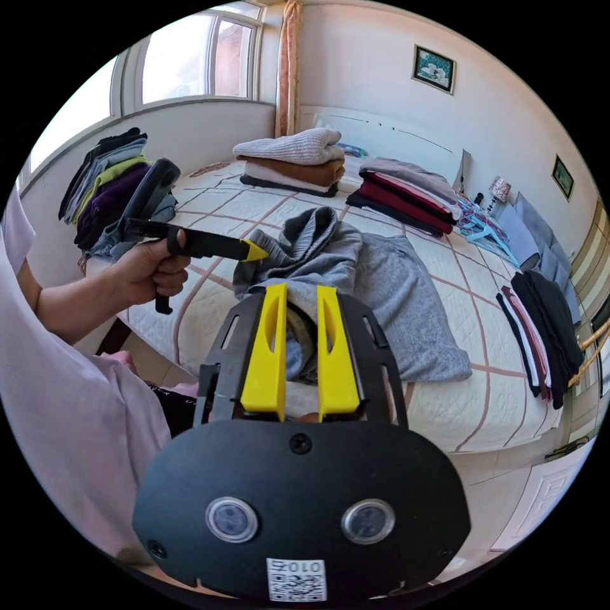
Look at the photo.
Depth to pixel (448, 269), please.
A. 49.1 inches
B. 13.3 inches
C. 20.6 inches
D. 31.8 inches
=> B
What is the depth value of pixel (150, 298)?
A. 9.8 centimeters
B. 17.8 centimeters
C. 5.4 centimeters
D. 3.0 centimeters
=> B
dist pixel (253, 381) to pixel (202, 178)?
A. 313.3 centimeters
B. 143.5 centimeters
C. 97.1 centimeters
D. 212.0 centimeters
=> C
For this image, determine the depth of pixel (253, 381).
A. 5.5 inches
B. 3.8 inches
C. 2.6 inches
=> C
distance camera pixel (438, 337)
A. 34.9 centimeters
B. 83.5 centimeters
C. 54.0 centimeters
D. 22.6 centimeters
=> D
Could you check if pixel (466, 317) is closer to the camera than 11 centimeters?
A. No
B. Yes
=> A
